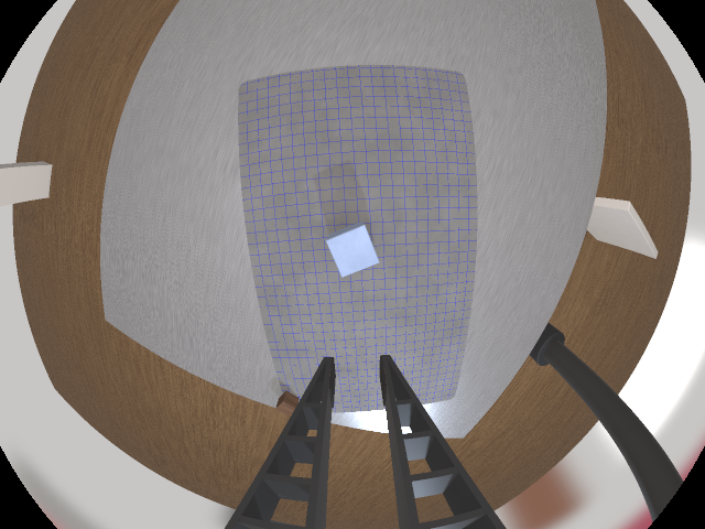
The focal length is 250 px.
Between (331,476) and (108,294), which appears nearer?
(108,294)

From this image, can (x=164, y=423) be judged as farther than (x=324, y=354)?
Yes

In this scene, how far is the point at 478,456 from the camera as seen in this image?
1642 millimetres

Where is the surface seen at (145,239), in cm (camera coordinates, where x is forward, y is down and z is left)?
(34.3, -4.6, 38.2)

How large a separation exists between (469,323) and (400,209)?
0.773ft

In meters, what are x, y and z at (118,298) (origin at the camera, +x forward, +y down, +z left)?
(0.374, 0.076, 0.528)

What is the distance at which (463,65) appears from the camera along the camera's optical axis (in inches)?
10.89

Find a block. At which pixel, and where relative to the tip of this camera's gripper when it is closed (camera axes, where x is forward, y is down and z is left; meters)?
(351, 249), offset (0.195, -0.065, 0.003)

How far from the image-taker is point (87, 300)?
115.2cm

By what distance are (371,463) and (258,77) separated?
2330mm

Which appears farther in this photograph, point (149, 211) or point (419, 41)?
point (149, 211)

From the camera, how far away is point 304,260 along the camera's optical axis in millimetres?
357

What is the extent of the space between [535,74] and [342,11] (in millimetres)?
364

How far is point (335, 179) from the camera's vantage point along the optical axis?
32.7cm

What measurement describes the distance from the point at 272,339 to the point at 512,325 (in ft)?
1.47

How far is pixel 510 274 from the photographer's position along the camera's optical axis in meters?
0.37

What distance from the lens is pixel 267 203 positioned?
1.093ft

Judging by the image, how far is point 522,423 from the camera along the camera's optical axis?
60.55 inches
